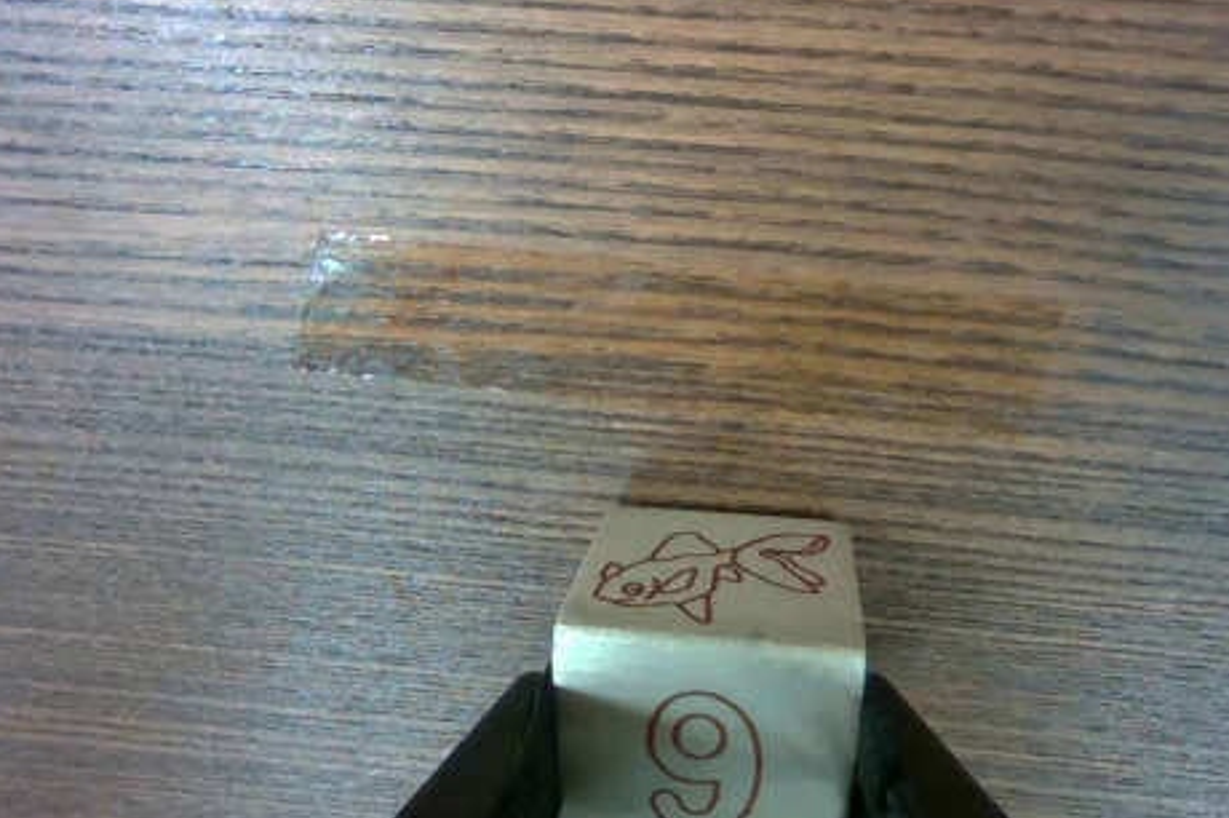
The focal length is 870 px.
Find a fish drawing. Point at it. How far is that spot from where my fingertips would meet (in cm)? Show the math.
Where the fingertips would meet: at (706, 717), depth ≈ 9.5 cm
Fish drawing: at (677, 578), depth ≈ 9.3 cm
Forward = object depth − fingertip depth = 9.3 − 9.5 = -0.2 cm
Right of the fingertips ≈ -0.3 cm
Down from the fingertips ≈ -1.6 cm
Total distance = √(forward² + right² + down²) = √((-0.2)² + (-0.3)² + (-1.6)²) = 1.6 cm
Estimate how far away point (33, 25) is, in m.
0.10
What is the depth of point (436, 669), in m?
0.12
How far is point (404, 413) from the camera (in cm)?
11.1
